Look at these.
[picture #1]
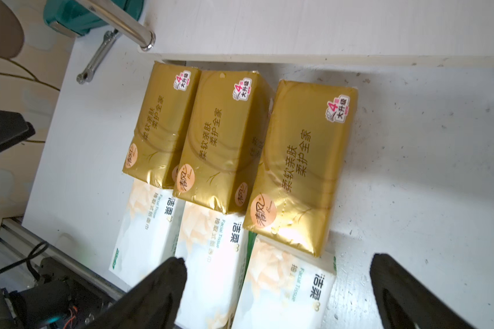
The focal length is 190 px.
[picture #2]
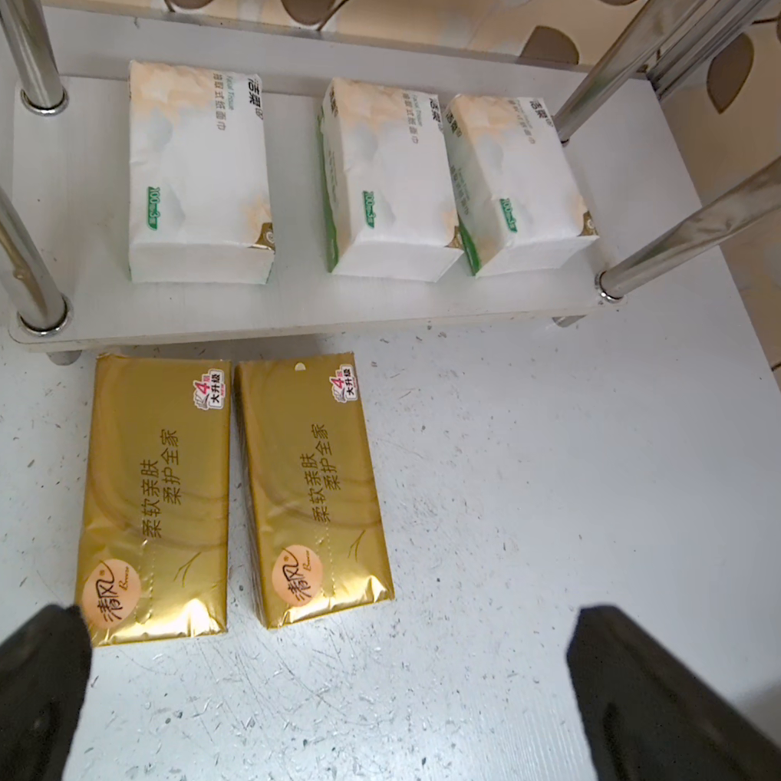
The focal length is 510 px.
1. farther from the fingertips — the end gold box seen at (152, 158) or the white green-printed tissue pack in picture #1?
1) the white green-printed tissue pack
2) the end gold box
2
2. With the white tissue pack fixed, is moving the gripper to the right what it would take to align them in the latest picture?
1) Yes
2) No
2
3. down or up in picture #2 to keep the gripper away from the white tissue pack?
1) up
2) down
2
